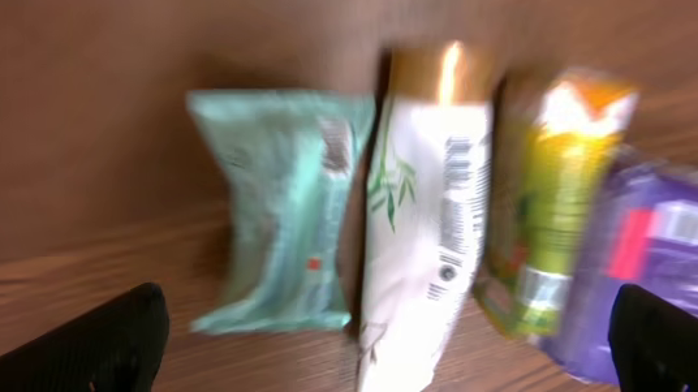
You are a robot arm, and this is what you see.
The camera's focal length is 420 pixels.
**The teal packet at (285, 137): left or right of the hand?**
Left

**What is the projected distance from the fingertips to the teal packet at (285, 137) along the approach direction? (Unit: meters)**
About 0.109 m

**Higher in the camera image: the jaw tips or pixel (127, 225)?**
Pixel (127, 225)

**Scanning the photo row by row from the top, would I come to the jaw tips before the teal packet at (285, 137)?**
No

